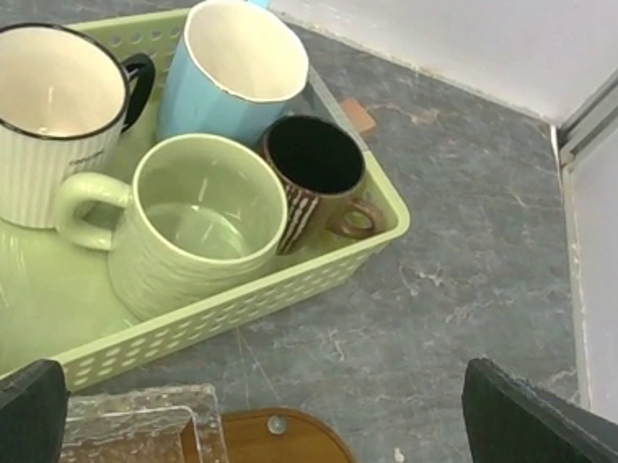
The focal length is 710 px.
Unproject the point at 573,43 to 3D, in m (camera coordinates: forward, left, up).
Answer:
(0.673, -0.240, 0.170)

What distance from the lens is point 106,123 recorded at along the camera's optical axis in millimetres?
393

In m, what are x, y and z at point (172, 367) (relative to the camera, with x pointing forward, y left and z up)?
(0.433, 0.086, -0.085)

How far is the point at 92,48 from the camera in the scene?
16.68 inches

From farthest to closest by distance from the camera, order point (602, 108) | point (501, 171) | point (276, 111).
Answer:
point (602, 108), point (501, 171), point (276, 111)

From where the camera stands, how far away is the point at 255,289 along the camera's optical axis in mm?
387

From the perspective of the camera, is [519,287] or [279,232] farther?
[519,287]

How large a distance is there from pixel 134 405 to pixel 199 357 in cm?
13.9

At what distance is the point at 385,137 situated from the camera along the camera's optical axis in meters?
0.617

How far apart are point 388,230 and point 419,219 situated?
0.123 metres

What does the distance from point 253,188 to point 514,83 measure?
377 millimetres

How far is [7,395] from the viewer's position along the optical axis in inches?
4.46

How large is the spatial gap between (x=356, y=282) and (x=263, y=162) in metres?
0.136

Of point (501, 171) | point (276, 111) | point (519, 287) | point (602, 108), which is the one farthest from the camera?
point (602, 108)

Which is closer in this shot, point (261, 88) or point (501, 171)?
point (261, 88)

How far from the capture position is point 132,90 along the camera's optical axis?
449 millimetres

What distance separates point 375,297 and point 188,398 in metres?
0.233

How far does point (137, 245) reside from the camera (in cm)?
39.6

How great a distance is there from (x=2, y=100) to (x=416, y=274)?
316 mm

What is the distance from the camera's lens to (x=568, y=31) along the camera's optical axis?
0.663 metres

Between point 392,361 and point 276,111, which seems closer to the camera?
point 276,111

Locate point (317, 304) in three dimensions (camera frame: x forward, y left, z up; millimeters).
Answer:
(498, -5, -52)

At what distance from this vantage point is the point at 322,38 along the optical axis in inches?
26.00
